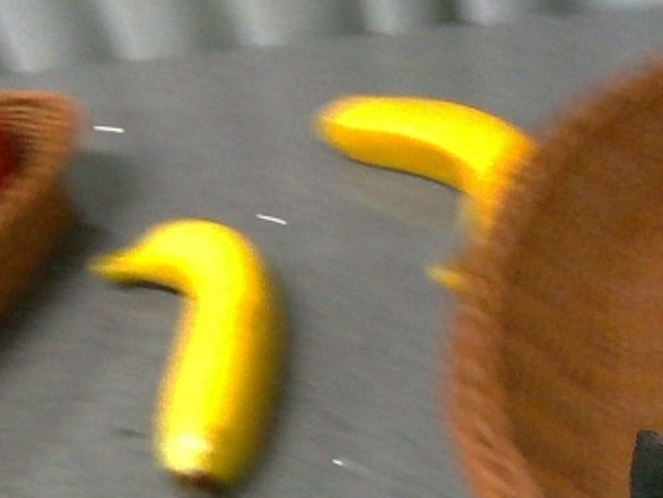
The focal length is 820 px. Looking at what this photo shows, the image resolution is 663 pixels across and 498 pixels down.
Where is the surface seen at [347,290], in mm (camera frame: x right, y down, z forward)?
(7, 20, 384)

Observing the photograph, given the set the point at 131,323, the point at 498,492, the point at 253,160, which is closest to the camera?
the point at 498,492

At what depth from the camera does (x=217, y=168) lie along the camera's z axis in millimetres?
507

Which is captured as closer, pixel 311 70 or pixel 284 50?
pixel 311 70

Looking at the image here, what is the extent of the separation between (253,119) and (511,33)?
7.22 inches

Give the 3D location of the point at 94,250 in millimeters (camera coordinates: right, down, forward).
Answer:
(-138, 0, 461)

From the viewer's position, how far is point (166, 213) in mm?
476

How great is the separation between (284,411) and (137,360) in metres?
0.09

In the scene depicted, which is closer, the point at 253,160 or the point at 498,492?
the point at 498,492

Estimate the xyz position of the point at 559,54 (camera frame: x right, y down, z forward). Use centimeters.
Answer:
(13.9, -12.0, 53.2)

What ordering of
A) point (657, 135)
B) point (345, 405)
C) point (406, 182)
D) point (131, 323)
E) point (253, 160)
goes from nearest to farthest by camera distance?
point (345, 405) < point (657, 135) < point (131, 323) < point (406, 182) < point (253, 160)

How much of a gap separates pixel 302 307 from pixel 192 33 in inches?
15.90

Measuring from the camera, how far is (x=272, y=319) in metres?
0.35

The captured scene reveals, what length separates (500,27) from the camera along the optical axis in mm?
587

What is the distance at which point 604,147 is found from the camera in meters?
0.35

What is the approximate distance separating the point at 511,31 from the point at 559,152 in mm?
269

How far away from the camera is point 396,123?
16.98 inches

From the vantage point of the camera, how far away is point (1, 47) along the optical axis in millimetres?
751

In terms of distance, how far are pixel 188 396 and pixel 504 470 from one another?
0.13m

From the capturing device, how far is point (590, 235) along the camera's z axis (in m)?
0.34

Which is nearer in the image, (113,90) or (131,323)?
(131,323)

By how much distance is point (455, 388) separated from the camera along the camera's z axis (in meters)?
0.25

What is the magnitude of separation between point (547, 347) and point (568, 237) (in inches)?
2.12
